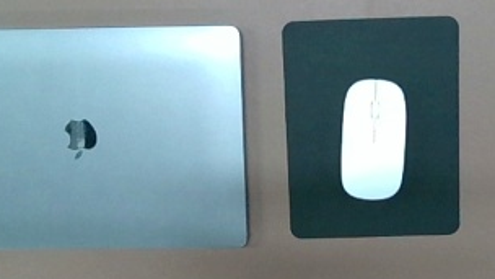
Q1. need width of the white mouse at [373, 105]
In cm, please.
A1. I'd estimate 5.8 cm.

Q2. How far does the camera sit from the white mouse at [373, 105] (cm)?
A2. Around 59.3 cm.

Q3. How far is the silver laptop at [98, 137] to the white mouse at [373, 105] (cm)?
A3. They're about 26.0 cm apart.

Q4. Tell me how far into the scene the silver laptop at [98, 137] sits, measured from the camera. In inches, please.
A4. 23.3 in or so.

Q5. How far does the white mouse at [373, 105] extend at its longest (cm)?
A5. My estimate is 11.5 cm.

